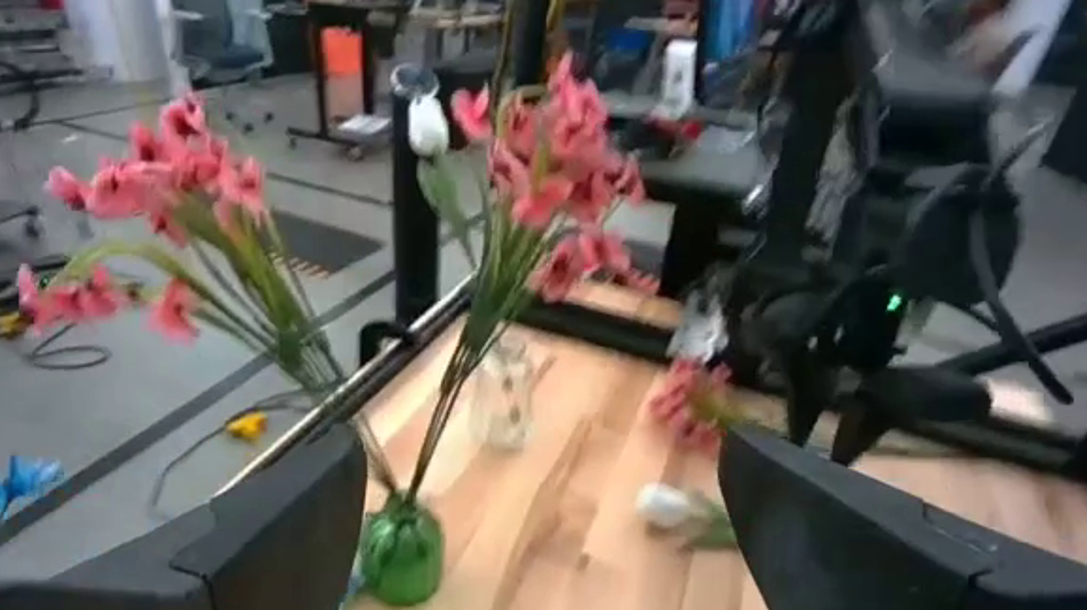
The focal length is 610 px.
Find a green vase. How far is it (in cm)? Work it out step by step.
Location: (404, 535)
Edges: (402, 499), (402, 605)
Span in pixels = 605 - 499 = 106 px
True span: about 8.3 cm
Depth = focal length * true span / span in pixels = 610 * 8.3 / 106 = 47.8 cm
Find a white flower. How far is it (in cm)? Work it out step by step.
Location: (424, 125)
Edges: (429, 96), (429, 155)
Span in pixels = 155 - 96 = 59 px
True span: about 5.1 cm
Depth = focal length * true span / span in pixels = 610 * 5.1 / 59 = 52.7 cm
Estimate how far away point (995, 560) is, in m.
0.061
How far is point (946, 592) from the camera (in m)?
0.060
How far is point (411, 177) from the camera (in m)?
1.631
